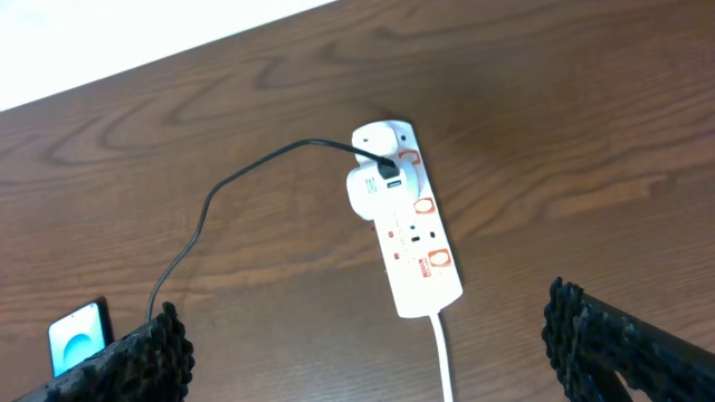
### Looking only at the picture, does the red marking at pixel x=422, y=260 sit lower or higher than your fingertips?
higher

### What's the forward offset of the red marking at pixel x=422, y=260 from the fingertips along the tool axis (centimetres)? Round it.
22cm

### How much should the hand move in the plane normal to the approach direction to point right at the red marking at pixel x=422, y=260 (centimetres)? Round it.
6cm to the right and 13cm down

